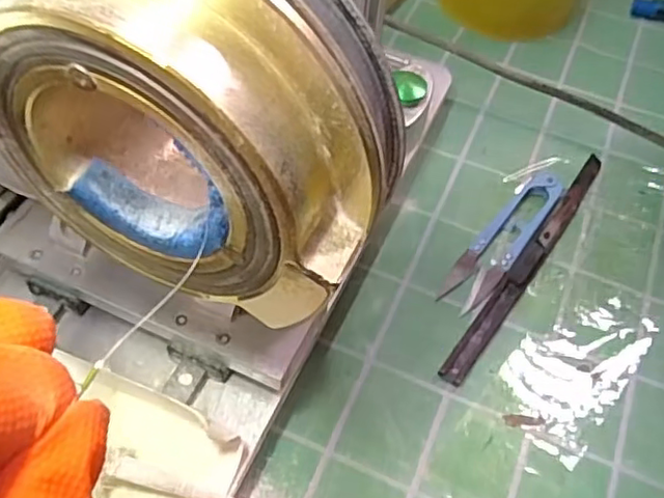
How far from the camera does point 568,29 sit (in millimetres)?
466

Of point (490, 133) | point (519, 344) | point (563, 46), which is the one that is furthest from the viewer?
point (563, 46)

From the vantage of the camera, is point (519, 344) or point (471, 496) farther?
point (519, 344)

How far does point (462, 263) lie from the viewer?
33.9cm

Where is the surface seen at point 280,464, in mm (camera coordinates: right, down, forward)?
(-22, 91, 277)

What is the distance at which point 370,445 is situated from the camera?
28.2 cm

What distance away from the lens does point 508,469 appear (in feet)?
0.918

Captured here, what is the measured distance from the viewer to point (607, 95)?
426mm

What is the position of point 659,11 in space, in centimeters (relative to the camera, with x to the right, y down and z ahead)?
(24.0, -17.4, 47.8)

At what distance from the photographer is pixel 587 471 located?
28.0cm

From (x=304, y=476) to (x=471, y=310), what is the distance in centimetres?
11.5

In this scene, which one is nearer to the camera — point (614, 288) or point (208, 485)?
point (208, 485)

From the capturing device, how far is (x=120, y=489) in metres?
0.242

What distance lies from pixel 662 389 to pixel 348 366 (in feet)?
0.485

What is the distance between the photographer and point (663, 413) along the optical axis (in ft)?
0.984

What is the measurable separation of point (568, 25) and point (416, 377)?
0.303 metres

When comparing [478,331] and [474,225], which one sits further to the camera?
[474,225]

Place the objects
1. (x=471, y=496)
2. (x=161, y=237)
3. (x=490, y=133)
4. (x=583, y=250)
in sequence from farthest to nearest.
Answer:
(x=490, y=133) > (x=583, y=250) > (x=471, y=496) > (x=161, y=237)

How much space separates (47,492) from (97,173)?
0.106m

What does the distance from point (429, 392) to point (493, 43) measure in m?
0.271

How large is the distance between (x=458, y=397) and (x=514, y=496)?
47 millimetres

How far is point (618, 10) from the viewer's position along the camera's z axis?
48.4 cm

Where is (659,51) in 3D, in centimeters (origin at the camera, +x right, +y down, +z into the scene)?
(22.9, -13.8, 45.7)
